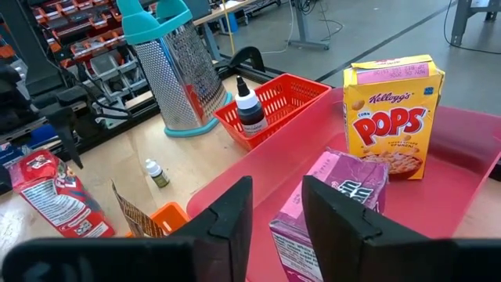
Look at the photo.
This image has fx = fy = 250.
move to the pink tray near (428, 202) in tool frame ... Right: 17 cm, then down: 9 cm, then forward: 12 cm
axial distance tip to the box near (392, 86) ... 13 cm
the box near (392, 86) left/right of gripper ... Right
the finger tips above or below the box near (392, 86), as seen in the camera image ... Below
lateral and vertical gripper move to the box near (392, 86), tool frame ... Right: 12 cm, then up: 2 cm
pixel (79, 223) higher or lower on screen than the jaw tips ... Lower
